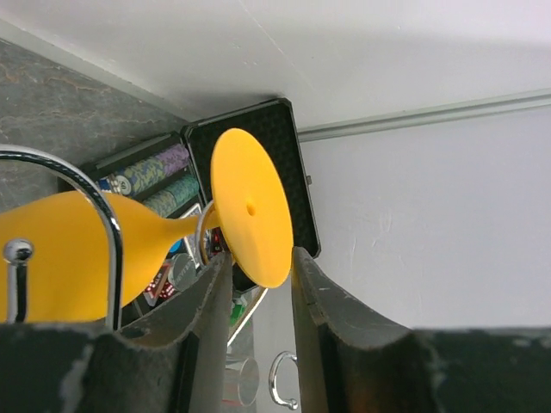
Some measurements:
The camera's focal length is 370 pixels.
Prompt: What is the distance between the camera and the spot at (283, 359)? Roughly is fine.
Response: 88 cm

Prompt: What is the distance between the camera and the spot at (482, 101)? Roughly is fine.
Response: 75 cm

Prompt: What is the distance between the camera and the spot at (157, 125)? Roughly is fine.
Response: 62 cm

